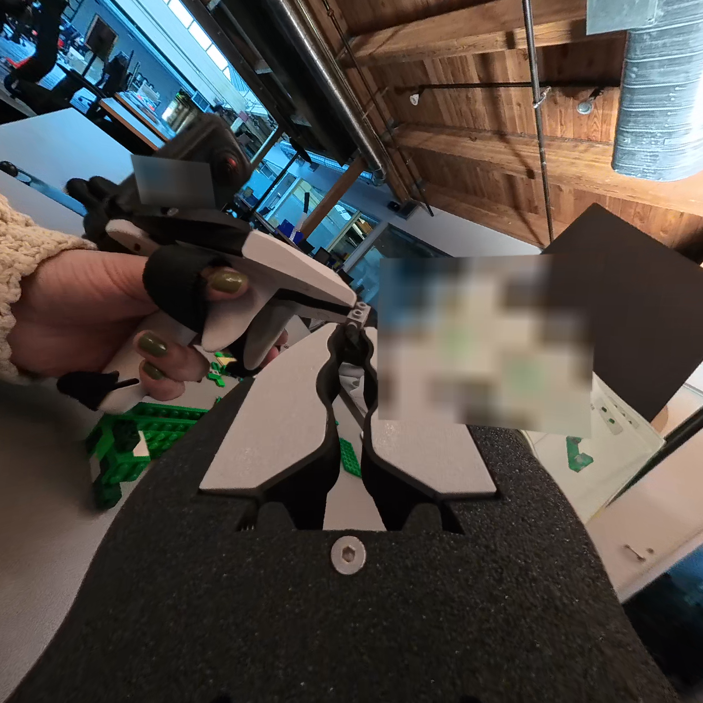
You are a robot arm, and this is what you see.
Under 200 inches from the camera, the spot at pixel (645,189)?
Yes.
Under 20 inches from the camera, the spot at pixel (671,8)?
No.
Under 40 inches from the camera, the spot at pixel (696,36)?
No.
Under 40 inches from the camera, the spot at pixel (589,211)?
Yes.
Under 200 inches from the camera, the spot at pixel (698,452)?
Yes.
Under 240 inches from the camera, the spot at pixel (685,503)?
Yes.
